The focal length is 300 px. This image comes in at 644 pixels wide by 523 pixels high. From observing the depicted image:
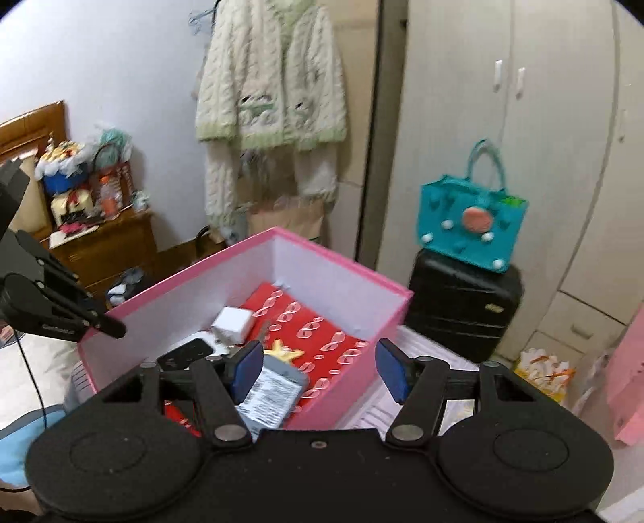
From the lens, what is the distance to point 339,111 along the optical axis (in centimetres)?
100.7

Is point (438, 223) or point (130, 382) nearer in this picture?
point (130, 382)

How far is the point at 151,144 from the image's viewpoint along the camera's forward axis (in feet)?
3.980

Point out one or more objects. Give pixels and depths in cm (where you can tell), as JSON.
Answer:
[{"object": "teal bag", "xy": [471, 225], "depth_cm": 72.3}, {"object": "pink box", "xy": [334, 398]}, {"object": "grey router", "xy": [274, 396], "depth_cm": 27.5}]

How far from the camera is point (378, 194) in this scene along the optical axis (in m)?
1.223

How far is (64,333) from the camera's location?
0.170 m

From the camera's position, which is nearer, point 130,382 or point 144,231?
point 130,382

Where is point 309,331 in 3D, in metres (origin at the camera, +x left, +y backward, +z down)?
(0.011, -0.376, 0.065)

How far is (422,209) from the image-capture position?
2.683 feet

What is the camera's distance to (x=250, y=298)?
16.36 inches

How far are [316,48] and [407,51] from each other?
34.0 cm

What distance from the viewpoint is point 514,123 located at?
0.664 meters

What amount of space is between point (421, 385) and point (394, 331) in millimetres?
247

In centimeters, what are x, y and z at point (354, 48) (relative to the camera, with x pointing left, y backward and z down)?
(-14.5, -91.9, -91.0)

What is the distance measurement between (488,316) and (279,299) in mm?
671

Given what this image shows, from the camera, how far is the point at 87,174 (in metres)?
0.930

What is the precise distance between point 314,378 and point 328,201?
114.5 centimetres

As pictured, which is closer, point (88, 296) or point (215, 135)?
point (88, 296)
